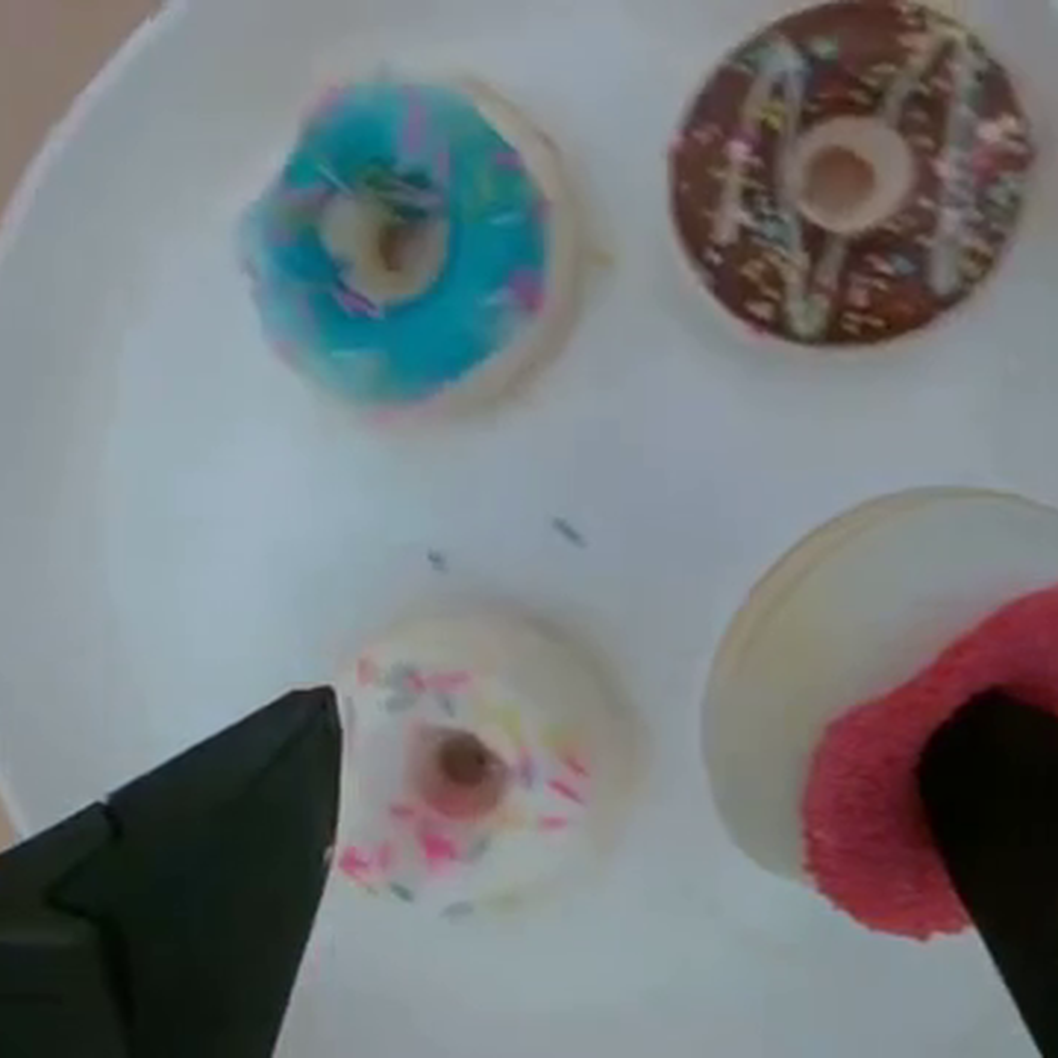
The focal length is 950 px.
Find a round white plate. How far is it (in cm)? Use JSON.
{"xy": [86, 442], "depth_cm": 15.4}
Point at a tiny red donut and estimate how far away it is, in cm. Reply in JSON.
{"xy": [871, 794], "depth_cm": 10.0}
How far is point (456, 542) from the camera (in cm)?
16.0
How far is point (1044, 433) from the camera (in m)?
0.144
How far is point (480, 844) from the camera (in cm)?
15.6
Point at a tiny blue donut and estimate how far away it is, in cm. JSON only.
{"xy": [395, 251], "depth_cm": 14.2}
